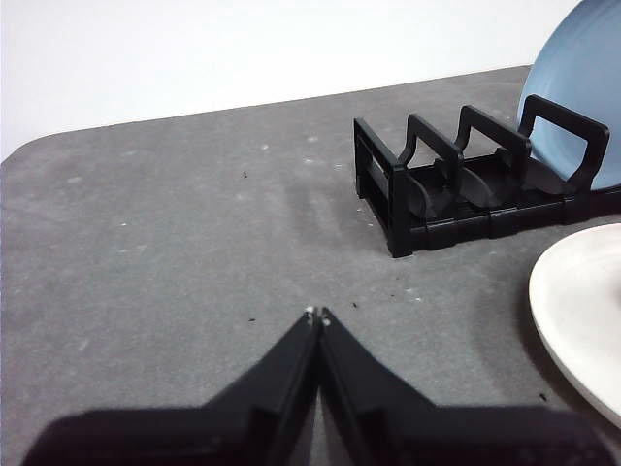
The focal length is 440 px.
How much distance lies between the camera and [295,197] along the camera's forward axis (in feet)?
1.492

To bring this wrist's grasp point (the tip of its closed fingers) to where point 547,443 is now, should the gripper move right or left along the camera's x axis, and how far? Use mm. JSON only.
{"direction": "right", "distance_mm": 26}

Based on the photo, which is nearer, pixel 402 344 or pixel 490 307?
pixel 402 344

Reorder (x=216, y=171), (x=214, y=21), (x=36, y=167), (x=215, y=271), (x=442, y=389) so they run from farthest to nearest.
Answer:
(x=214, y=21) → (x=36, y=167) → (x=216, y=171) → (x=215, y=271) → (x=442, y=389)

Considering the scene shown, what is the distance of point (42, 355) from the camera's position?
296 mm

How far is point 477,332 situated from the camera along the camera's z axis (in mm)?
279

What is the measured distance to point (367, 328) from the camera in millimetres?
290

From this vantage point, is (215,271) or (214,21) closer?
(215,271)

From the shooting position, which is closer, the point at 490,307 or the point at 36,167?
the point at 490,307

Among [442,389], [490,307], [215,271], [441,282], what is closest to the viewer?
[442,389]

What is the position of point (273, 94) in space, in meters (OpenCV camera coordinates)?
(-0.076, -0.236, 0.748)

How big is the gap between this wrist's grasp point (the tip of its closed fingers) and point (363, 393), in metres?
0.042

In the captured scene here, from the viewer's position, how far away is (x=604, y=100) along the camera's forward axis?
1.324 ft

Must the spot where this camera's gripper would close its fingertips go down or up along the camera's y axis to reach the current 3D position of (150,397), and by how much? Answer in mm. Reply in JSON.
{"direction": "down", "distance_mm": 66}

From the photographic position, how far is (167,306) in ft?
1.070

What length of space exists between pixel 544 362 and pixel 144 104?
0.684 meters

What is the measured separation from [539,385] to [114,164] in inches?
21.05

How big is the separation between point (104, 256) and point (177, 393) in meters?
0.183

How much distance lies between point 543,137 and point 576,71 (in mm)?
68

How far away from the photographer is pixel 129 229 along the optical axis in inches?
16.80

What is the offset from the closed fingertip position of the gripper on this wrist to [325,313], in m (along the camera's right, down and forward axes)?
(0.001, -0.007, 0.004)

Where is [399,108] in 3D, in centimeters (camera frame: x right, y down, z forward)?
(12.2, -18.8, 66.2)

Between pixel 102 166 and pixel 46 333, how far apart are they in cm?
31.6

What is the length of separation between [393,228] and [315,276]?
0.232 feet

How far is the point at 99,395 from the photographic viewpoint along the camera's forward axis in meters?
0.264

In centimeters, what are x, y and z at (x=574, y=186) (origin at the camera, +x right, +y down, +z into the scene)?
(21.0, -3.8, 36.3)

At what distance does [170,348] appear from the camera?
0.956 ft
